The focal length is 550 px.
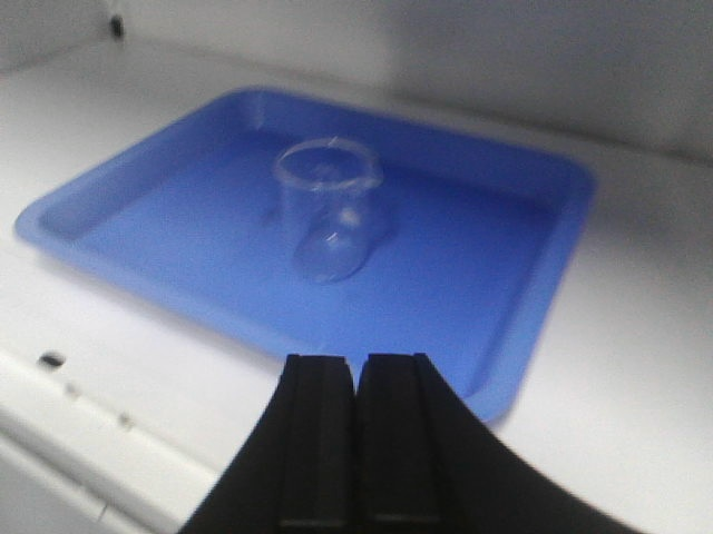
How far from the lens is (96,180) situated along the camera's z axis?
0.397 meters

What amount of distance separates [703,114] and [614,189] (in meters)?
0.106

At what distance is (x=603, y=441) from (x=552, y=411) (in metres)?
0.027

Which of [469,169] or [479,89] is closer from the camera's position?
[469,169]

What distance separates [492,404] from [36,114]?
0.526 meters

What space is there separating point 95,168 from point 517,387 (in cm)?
32.7

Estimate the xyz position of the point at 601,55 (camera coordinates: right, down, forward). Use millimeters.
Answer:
(212, -167, 479)

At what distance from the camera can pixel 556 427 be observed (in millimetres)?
281

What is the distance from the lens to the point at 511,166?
0.433 metres

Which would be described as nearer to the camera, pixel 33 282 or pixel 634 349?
pixel 634 349

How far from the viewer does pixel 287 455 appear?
0.264 ft

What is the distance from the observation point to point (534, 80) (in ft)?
1.697

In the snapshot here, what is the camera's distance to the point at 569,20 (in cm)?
47.6

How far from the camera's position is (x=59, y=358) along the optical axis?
1.006ft

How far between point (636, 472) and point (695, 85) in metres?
0.344

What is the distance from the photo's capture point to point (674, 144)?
49.1 cm

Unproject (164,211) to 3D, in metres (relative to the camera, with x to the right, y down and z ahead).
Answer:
(-0.143, -0.027, 0.415)

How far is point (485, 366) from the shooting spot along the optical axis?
0.300 metres

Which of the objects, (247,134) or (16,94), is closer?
(247,134)

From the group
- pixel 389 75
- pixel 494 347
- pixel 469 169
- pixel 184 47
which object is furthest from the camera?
pixel 184 47

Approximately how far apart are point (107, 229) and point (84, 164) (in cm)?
11.1

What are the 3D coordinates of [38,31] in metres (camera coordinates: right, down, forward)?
(-0.372, -0.255, 0.653)

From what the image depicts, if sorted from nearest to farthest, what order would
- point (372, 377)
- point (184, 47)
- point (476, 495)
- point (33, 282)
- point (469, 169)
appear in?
point (476, 495)
point (372, 377)
point (33, 282)
point (469, 169)
point (184, 47)
